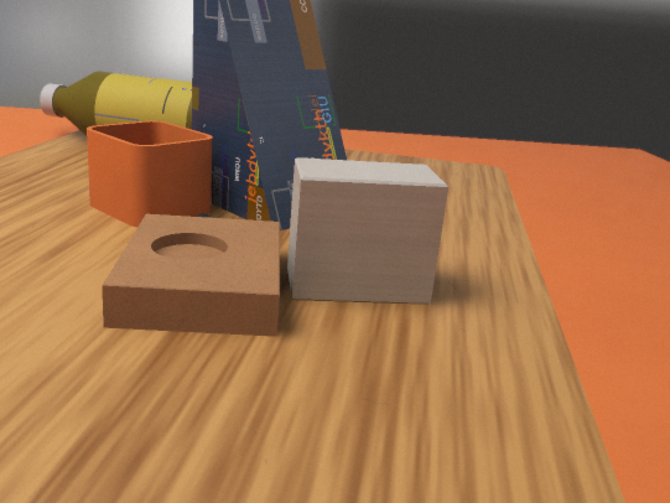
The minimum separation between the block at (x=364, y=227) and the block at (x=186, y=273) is 0.5 centimetres.
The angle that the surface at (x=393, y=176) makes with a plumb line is 89 degrees.
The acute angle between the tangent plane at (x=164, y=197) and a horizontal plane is 90 degrees.
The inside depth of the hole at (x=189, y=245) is 0.6 centimetres.
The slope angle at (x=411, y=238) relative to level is 90 degrees.
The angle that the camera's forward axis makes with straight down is 69 degrees.
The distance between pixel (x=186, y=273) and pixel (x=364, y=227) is 8.7 centimetres.
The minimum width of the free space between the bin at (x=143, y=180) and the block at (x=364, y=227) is 9.8 centimetres.
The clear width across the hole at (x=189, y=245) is 3.8 centimetres.
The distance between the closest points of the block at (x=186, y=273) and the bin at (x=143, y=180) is 3.4 centimetres.
